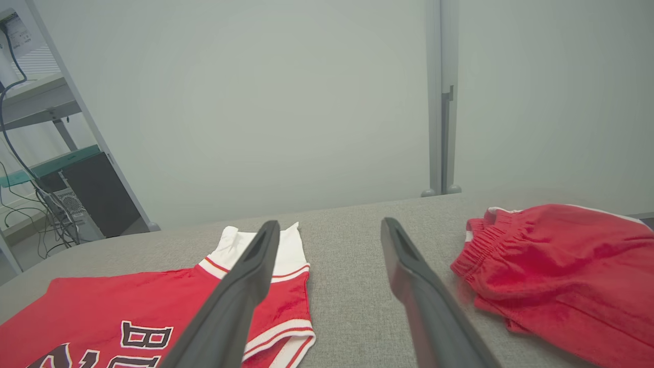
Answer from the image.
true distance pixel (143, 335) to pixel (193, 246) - 18.6 centimeters
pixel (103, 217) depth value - 104.4 centimeters
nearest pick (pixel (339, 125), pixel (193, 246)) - pixel (193, 246)
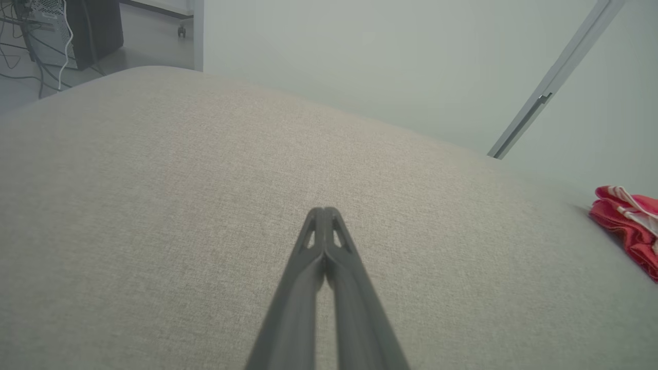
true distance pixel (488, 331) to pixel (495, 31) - 65.3 centimeters
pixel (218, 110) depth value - 34.3 centimeters
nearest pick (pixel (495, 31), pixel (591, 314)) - pixel (591, 314)
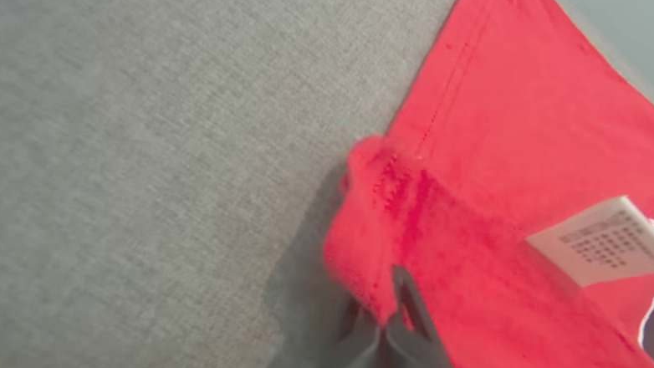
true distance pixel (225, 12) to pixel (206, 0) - 0.7 centimeters
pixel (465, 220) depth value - 12.9 centimeters
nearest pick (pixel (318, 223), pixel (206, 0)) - pixel (318, 223)
